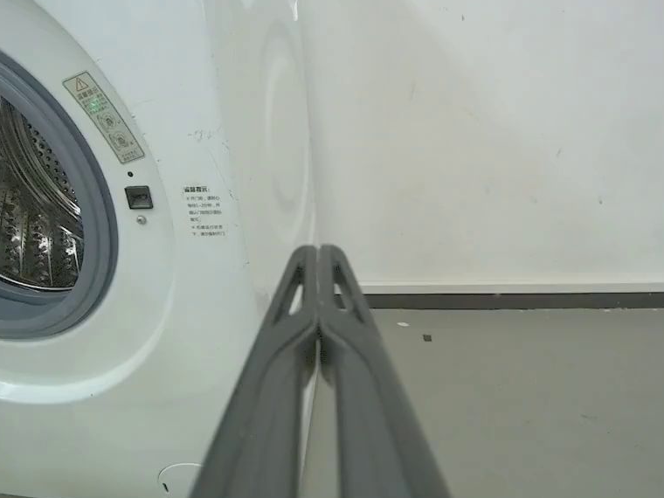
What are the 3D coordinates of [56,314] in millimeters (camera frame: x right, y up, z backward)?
(-305, -73, -458)

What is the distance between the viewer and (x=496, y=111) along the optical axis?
80.6cm

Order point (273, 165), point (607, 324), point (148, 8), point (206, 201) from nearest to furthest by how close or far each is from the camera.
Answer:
point (148, 8)
point (206, 201)
point (273, 165)
point (607, 324)

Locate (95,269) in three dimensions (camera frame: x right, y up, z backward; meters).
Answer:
(-0.241, -0.021, -0.424)

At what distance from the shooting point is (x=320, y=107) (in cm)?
81.9

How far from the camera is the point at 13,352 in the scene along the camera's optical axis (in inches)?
19.60

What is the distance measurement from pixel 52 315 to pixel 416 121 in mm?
674

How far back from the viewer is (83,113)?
0.354m

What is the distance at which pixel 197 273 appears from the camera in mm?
395

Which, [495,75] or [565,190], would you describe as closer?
[495,75]

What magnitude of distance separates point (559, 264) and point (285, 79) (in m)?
0.708

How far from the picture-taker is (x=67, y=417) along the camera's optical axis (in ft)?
1.668

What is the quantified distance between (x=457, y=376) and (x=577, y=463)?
0.750ft

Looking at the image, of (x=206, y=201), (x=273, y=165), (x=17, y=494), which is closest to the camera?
(x=206, y=201)

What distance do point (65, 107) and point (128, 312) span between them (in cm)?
21.4

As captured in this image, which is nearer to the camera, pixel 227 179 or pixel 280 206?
pixel 227 179

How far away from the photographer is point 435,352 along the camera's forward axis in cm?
88.7

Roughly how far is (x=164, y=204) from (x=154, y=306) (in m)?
0.120

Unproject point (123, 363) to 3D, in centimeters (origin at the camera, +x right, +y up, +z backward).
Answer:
(-23.8, -13.1, -47.8)

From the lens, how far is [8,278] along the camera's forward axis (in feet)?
1.847

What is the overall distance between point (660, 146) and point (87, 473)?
1.098 meters

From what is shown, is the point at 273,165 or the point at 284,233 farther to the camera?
the point at 284,233

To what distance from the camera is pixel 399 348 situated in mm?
902
